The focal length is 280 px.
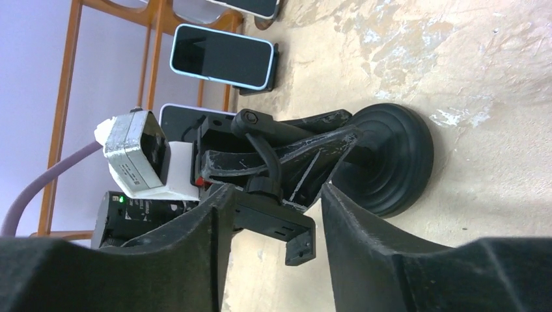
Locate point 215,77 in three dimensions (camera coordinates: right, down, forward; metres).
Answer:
(-0.101, -0.127, 0.431)

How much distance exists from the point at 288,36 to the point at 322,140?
29.7 centimetres

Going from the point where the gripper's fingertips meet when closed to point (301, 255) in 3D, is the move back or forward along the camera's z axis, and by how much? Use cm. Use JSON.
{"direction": "forward", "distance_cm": 2.6}

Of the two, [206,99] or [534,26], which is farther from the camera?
[206,99]

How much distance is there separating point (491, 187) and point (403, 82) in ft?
0.40

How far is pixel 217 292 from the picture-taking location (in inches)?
4.04

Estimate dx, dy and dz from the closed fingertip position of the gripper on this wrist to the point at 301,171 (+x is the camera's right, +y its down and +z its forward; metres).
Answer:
(0.017, -0.007, 0.077)

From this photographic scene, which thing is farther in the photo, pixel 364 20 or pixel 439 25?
pixel 364 20

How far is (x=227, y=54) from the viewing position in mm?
430

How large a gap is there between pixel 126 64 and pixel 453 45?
2.173 ft

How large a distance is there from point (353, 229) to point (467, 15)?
9.52 inches

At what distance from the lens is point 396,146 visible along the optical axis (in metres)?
0.25

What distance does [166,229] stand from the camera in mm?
89

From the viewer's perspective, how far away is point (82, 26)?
602 mm

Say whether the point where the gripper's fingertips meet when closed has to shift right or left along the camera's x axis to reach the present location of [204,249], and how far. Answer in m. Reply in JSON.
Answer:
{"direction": "left", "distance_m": 0.022}

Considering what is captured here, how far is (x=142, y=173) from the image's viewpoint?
0.18 m

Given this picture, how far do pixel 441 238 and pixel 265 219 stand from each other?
0.15m

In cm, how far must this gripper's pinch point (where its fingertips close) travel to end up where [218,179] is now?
6.6

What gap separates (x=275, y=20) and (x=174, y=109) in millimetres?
234

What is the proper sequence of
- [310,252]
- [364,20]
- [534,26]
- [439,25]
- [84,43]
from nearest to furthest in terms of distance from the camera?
[310,252] < [534,26] < [439,25] < [364,20] < [84,43]

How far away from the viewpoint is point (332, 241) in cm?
11.3

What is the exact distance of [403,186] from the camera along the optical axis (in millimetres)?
245

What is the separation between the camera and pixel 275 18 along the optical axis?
48.6 centimetres

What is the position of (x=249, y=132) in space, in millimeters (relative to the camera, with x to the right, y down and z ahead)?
(-23, -20, 207)

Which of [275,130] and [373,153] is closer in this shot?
[275,130]

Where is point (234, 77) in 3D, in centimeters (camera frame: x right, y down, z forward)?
(-7.2, -12.8, 43.3)

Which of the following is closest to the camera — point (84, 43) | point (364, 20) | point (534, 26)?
point (534, 26)
